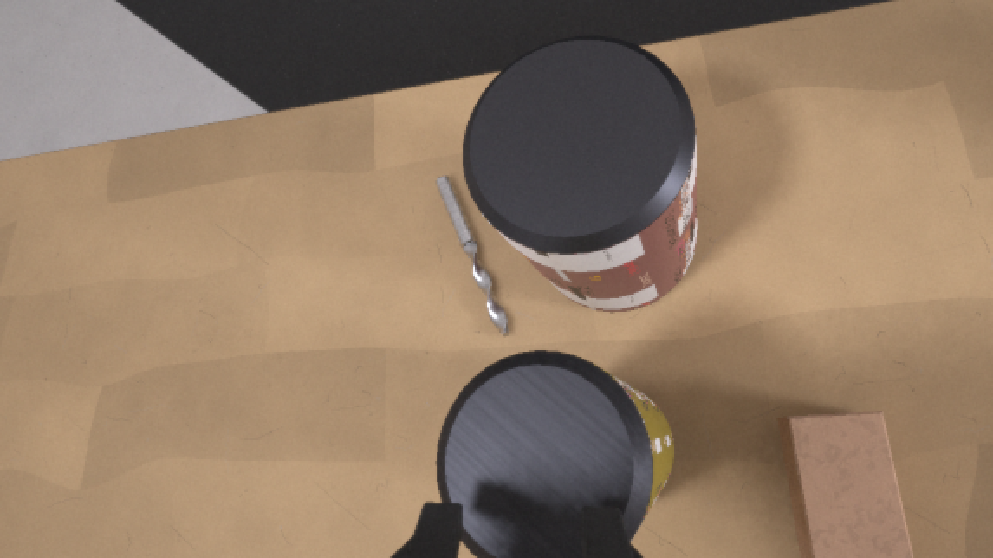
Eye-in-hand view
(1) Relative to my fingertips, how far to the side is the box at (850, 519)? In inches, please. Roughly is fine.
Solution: Centering the tool tip on the box at (850, 519) calls for a sideways translation of 4 in to the right.
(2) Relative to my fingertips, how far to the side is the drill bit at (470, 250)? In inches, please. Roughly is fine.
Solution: Centering the tool tip on the drill bit at (470, 250) calls for a sideways translation of 1 in to the left.
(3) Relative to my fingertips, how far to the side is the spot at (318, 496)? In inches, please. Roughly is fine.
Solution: Centering the tool tip on the spot at (318, 496) calls for a sideways translation of 4 in to the left.
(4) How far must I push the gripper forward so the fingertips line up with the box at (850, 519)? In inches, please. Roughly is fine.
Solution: The box at (850, 519) lies ahead of the gripper tips, along the gripper axis, by 3 in.
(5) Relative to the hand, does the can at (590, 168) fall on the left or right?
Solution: The can at (590, 168) is positioned to the gripper's right.
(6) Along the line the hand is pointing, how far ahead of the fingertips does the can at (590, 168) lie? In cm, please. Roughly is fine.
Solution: Looking down the gripper's axis, the fingertips are behind the can at (590, 168) by 6 cm.
